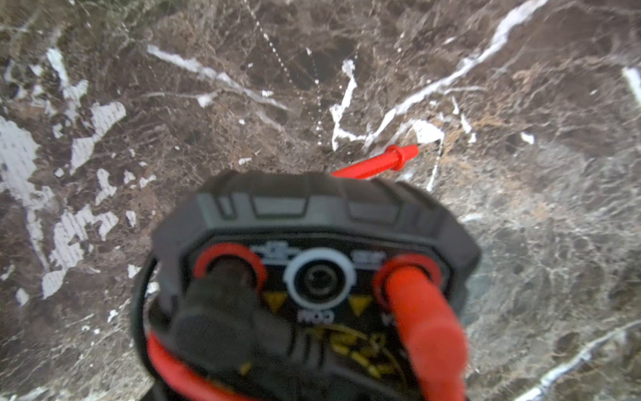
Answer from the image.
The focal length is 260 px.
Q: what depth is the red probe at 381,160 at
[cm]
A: I'd say 13.5 centimetres.
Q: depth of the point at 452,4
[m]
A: Depth: 0.145 metres.
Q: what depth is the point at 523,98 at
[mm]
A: About 149 millimetres from the camera.
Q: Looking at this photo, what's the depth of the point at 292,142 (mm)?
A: That's 145 millimetres.
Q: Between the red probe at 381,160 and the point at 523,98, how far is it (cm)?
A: They're about 8.7 centimetres apart.
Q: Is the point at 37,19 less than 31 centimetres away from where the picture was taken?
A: yep
